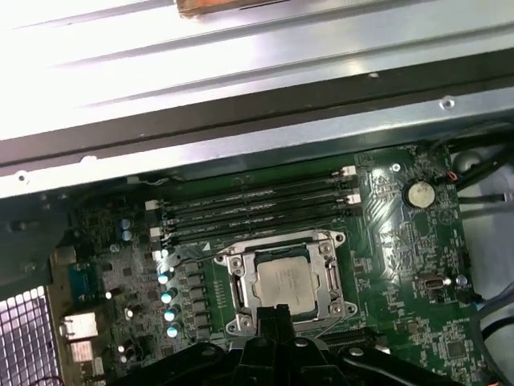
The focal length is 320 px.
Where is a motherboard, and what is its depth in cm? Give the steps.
Position in the image: (350, 239)
Edge pixels: (73, 264), (469, 265)
Span in pixels = √((469 − 73)² + (265 − 264)²) = 396 px
Physical span ≈ 30.4 cm
Distance = focal length × physical span / span in pixels = 320 × 30.4 / 396 = 24.6 cm
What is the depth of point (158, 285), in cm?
25.1
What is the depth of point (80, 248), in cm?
23.5
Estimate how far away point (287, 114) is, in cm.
9.9
